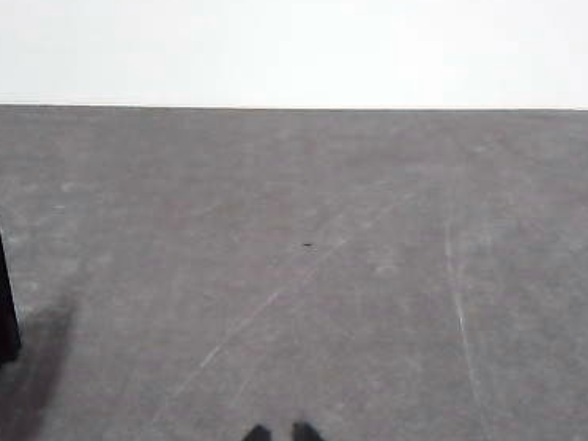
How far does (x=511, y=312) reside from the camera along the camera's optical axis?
0.404 metres

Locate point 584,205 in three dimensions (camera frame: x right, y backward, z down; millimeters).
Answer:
(219, -546, -11)

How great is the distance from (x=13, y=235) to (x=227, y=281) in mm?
151

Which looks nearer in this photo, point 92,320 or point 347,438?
point 347,438

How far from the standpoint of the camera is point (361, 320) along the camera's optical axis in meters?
0.389

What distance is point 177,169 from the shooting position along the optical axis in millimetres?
577

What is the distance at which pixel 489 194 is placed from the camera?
0.557 m

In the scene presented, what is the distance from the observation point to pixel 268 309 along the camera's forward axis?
39.5 centimetres

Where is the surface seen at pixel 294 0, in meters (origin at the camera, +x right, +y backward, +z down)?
(0.000, -0.686, -0.205)

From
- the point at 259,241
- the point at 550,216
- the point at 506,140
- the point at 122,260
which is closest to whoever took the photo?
the point at 122,260

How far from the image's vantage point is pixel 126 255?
0.444 meters

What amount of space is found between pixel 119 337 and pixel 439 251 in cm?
21.7

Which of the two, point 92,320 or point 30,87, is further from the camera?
point 30,87

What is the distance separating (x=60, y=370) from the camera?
338 mm

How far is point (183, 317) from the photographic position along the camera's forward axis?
38.4 centimetres

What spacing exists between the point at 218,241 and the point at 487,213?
0.661ft

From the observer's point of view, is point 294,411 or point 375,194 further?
point 375,194

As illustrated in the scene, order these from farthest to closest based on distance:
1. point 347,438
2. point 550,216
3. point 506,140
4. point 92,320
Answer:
point 506,140 > point 550,216 > point 92,320 > point 347,438

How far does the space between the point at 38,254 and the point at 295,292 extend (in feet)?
0.535

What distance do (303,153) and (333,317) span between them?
260mm

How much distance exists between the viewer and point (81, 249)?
0.448 meters

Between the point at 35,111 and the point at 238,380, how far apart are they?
0.457 m

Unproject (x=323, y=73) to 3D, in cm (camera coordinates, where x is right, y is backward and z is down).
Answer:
(2.9, -71.7, -14.5)
